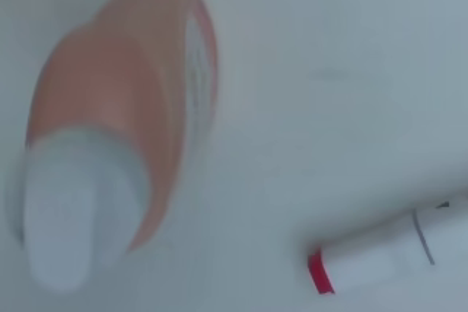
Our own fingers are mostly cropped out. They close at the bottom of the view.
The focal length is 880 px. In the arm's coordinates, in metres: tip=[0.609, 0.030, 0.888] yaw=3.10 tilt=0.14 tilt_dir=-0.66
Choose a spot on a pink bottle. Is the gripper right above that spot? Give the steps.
Pink bottle: at (123, 102)
Going straight down, the gripper lands at: (290, 35)
Error right in the image ≈ -0.030 m
Error up in the image ≈ 0.010 m (as if seen from straight overhead; perspective puts the point's pixel below the landing spot)
Image right, in the arm's axes = (cos(yaw), sin(yaw)) = (cos(3.10), sin(3.10)) = (-0.999, 0.042)
Image up, in the arm's axes = (-sin(yaw), cos(yaw)) = (-0.042, -0.999)
Move = error right × image right + error up × image up = -0.030 × (-0.999, 0.042) + 0.010 × (-0.042, -0.999) = (0.030, -0.011) m
New position = tip + move = (0.609, 0.030) + (0.030, -0.011) = (0.639, 0.019) m
Distance to move = √(0.030² + (-0.011)²) = 0.032 m
Lined up (within 0.02 m)? 0.032 ≥ 0.02, so no
